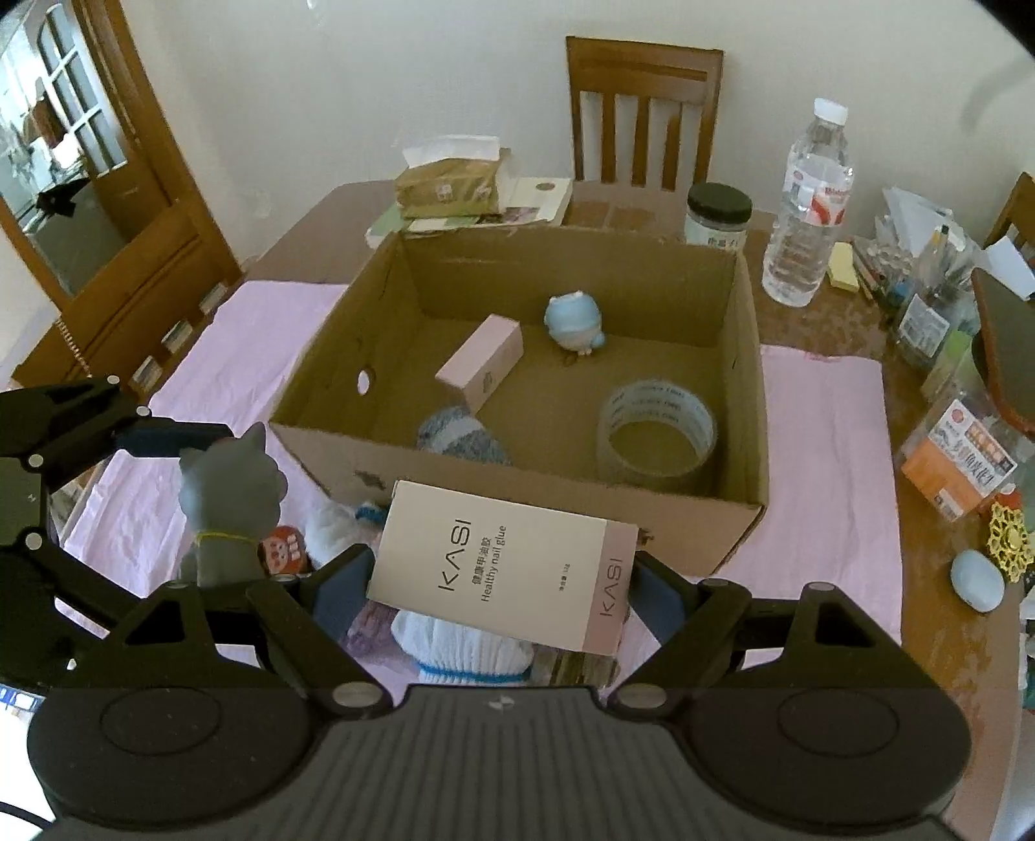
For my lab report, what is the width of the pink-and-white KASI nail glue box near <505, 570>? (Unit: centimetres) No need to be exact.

4 centimetres

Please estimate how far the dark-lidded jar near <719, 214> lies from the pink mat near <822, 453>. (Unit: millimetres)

255 millimetres

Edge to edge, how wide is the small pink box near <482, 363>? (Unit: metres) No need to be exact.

0.04 metres

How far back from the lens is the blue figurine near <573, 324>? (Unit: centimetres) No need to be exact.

38 centimetres

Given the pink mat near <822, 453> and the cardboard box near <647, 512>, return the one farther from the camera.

the pink mat

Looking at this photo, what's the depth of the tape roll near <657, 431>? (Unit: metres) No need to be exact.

0.36 metres

